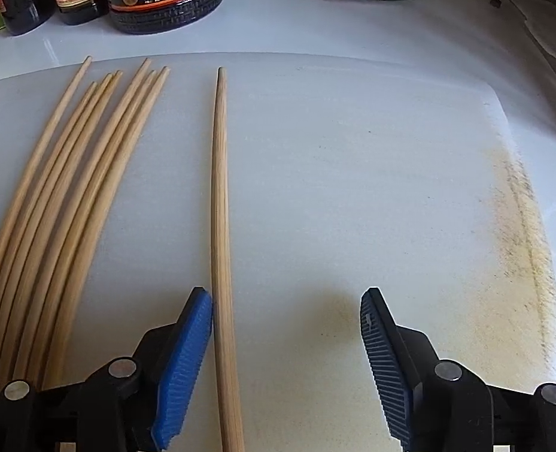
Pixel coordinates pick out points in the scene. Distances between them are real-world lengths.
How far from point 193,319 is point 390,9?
28.5 cm

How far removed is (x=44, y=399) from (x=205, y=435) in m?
0.058

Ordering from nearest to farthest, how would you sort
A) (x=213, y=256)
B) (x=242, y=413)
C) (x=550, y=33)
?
(x=242, y=413) → (x=213, y=256) → (x=550, y=33)

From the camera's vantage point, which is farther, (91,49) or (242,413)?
(91,49)

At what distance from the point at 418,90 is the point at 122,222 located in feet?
0.546

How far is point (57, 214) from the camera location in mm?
148

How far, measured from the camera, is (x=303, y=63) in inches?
7.73

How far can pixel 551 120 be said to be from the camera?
0.638 feet

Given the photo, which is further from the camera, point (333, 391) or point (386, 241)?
point (386, 241)

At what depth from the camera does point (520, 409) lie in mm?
63

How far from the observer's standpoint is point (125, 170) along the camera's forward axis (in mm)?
162

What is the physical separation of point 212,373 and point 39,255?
9.3cm

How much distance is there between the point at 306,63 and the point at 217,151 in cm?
8.0

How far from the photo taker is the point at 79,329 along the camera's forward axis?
125mm

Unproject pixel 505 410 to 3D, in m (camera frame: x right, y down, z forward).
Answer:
(0.051, 0.042, 0.064)

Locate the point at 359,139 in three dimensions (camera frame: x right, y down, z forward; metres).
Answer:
(0.039, -0.041, 0.167)

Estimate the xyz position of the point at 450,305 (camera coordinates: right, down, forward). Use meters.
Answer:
(0.065, 0.031, 0.127)

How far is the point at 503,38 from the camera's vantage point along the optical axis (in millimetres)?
245

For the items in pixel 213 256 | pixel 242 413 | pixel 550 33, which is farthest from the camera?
pixel 550 33

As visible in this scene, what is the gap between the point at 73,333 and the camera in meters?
0.124

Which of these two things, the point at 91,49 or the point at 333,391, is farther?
the point at 91,49

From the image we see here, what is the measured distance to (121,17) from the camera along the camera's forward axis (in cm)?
23.9

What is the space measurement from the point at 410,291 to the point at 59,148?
18.3 cm
